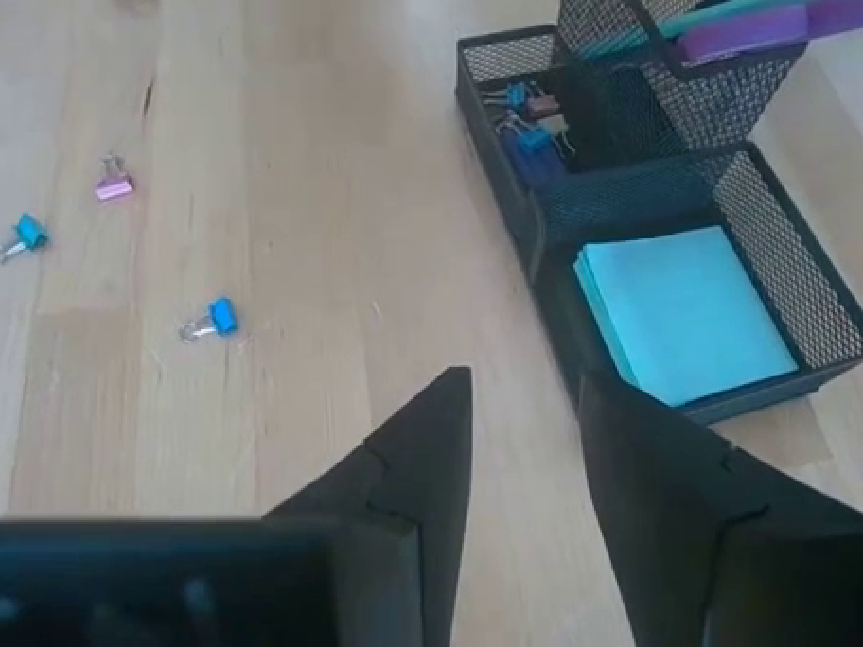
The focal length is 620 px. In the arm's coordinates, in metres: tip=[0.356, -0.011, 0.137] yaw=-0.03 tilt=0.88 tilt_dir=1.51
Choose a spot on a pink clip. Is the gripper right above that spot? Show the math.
Pink clip: pixel (114, 182)
Going straight down, the gripper lands at: (491, 540)
Error right in the picture ≈ -0.181 m
Error up in the picture ≈ 0.160 m
Picture right, in the arm's axes = (cos(yaw), sin(yaw)) = (cos(-0.03), sin(-0.03)) = (1.000, -0.030)
Picture up, in the arm's axes = (-sin(yaw), cos(yaw)) = (0.030, 1.000)
Move = error right × picture right + error up × picture up = -0.181 × (1.000, -0.030) + 0.160 × (0.030, 1.000) = (-0.176, 0.165) m
New position = tip + move = (0.356, -0.011) + (-0.176, 0.165) = (0.180, 0.154) m
Distance to move = √((-0.176)² + 0.165²) = 0.241 m
Lined up (within 0.02 m)? 0.241 ≥ 0.02, so no
